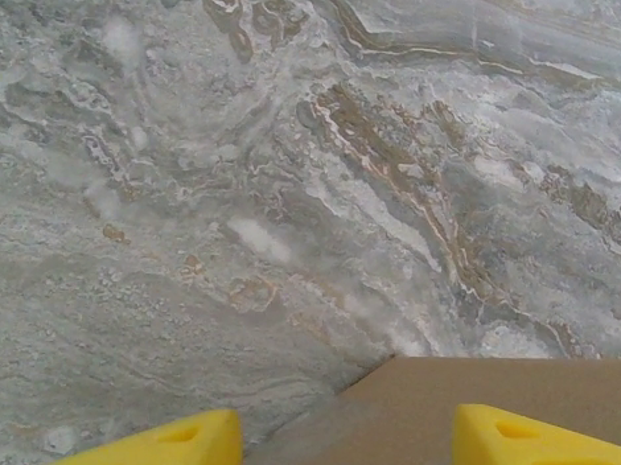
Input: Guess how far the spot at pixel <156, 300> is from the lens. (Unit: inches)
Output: Close to 8.8 inches.
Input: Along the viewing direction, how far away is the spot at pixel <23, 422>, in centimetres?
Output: The camera is 19.6 centimetres from the spot at pixel <23, 422>.
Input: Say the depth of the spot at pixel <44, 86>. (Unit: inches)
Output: About 8.9 inches from the camera.
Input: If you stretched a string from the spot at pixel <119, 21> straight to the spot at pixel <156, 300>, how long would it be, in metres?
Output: Approximately 0.129 metres.
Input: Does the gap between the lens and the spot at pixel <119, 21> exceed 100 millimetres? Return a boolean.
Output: True
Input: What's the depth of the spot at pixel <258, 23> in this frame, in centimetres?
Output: Around 27.1 centimetres.
